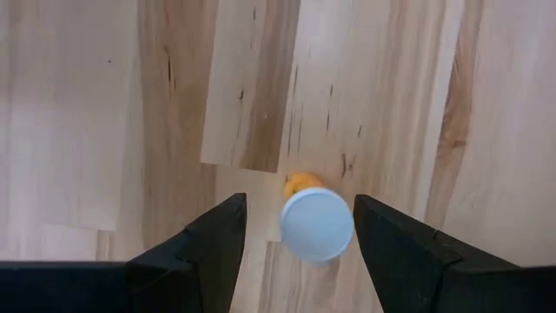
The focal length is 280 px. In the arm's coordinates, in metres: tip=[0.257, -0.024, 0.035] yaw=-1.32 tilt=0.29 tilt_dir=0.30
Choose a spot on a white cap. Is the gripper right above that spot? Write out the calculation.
White cap: at (317, 217)
Where the gripper would land: (306, 208)
Offset right in the picture ≈ 0.004 m
Offset up in the picture ≈ -0.002 m
Picture right, in the arm's axes = (cos(yaw), sin(yaw)) = (cos(-1.32), sin(-1.32)) = (0.248, -0.969)
Picture up, in the arm's axes = (-sin(yaw), cos(yaw)) = (0.969, 0.248)
Move = offset right × picture right + offset up × picture up = 0.004 × (0.248, -0.969) + (-0.002) × (0.969, 0.248) = (-0.001, -0.004) m
Target = tip + move = (0.257, -0.024) + (-0.001, -0.004) = (0.256, -0.028) m
Length of the move = √((-0.001)² + (-0.004)²) = 0.004 m
Lined up (within 0.02 m)? 0.004 < 0.02, so yes
